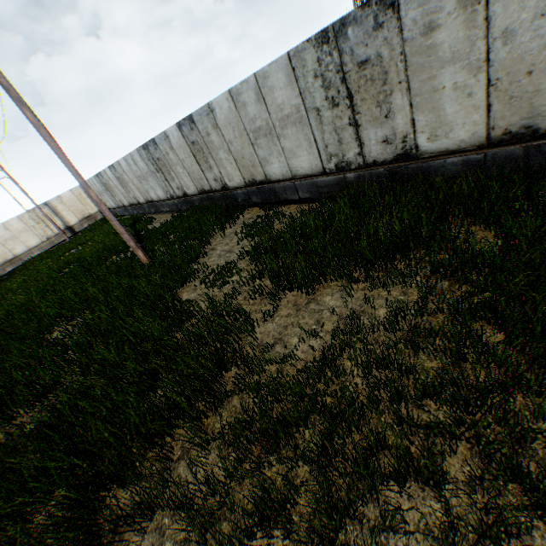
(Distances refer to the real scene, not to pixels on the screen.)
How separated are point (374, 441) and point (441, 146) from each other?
563cm

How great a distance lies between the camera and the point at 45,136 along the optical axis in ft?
24.6

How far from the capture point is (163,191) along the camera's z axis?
15.5 metres

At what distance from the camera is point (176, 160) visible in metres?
12.4

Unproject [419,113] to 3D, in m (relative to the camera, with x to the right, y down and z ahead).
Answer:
(2.90, -3.17, 5.40)

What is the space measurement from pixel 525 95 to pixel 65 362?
10334 mm

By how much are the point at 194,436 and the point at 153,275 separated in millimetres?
6033

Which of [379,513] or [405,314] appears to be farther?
[405,314]

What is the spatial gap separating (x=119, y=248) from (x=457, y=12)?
14.4 m

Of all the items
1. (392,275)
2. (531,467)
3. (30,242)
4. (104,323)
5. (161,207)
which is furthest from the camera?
(30,242)

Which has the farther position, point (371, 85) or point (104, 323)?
point (104, 323)

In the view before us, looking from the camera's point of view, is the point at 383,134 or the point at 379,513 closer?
the point at 379,513

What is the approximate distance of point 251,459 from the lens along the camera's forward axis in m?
3.20

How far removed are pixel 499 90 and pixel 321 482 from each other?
6259 mm

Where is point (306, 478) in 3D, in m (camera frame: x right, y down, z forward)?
(0.34, 2.05, 2.73)

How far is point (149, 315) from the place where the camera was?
6.84 m

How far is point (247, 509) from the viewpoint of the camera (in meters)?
2.54

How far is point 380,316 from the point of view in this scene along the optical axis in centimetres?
409

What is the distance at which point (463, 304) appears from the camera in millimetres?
3340

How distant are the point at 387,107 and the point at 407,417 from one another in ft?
19.1

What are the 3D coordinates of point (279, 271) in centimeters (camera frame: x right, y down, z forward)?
(14, -3, 579)

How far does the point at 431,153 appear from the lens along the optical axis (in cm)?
572

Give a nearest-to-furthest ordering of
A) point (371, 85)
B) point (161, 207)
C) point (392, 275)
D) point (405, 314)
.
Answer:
point (405, 314)
point (392, 275)
point (371, 85)
point (161, 207)
